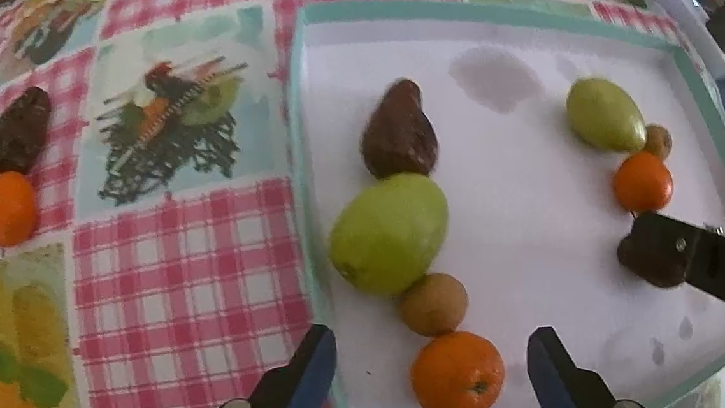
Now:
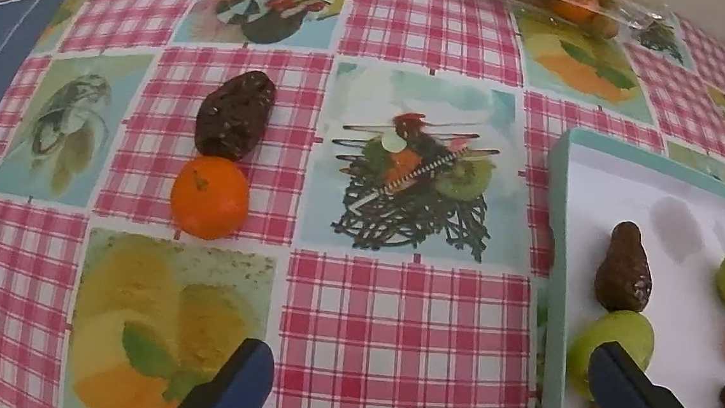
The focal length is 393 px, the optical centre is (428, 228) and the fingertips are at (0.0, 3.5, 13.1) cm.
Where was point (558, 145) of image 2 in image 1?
[295, 31]
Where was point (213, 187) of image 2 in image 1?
[1, 199]
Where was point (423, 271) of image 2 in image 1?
[176, 206]
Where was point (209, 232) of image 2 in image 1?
[14, 239]
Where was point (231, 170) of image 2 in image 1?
[15, 179]
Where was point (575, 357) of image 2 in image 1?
[330, 247]
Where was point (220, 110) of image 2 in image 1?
[0, 133]
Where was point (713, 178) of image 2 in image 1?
[530, 10]
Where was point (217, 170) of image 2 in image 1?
[2, 184]
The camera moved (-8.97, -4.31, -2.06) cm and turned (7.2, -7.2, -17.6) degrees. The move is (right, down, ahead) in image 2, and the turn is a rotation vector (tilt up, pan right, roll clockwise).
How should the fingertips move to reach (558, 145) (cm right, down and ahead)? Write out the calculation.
Same point in image 1: (295, 31)
Lens distortion: too large to triangulate
Depth by eye ~ 21.5 cm
Right of the camera ~ 7.5 cm
Down from the camera ~ -4.9 cm
Offset = (right, down, depth) - fingertips = (7.5, -4.9, 21.5) - (0.0, 3.5, 13.1) = (7.5, -8.4, 8.4) cm
Would the fingertips close on that exact spot? no
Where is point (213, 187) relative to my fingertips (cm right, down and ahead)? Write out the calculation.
Same point in image 1: (1, 199)
Lens distortion: too large to triangulate
Depth by eye ~ 15.2 cm
Right of the camera ~ -9.3 cm
Down from the camera ~ -1.8 cm
Offset = (right, down, depth) - fingertips = (-9.3, -1.8, 15.2) - (0.0, 3.5, 13.1) = (-9.3, -5.3, 2.1) cm
Would the fingertips close on that exact spot? no
